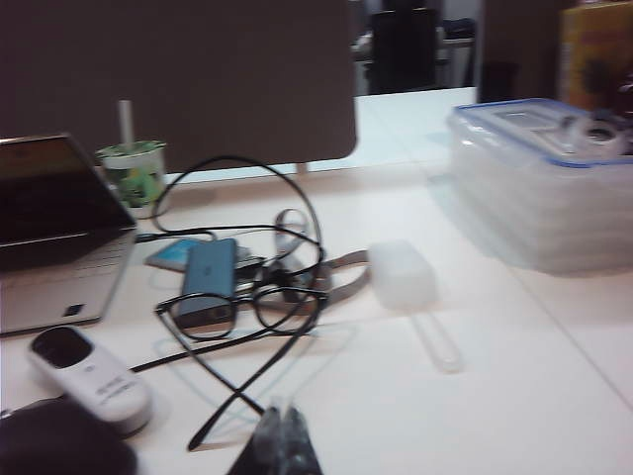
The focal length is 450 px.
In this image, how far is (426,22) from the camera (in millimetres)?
3171

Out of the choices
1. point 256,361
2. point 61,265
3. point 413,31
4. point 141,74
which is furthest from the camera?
point 413,31

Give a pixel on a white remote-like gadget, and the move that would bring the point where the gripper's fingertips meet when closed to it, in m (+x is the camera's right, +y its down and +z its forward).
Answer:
(89,370), offset (-0.158, 0.060, 0.229)

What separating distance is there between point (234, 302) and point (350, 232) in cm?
20.0

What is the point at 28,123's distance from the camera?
701 millimetres

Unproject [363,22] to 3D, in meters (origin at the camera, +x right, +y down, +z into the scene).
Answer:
(0.353, -1.831, 3.871)

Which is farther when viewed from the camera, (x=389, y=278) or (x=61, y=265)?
(x=61, y=265)

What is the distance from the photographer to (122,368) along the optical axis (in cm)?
32.9

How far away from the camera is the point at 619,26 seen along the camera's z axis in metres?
0.620

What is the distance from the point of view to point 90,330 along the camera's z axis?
1.354 ft

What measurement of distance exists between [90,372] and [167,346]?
0.069 metres

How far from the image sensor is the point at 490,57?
70.2cm

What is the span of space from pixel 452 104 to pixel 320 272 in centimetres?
95.1

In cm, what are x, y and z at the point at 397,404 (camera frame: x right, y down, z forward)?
(5.1, 11.5, 30.9)

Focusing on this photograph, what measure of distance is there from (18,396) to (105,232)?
0.287 m

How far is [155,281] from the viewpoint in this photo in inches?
19.01

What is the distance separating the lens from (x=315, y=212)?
2.040ft

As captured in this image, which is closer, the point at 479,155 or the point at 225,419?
the point at 225,419

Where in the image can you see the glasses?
[243, 308]
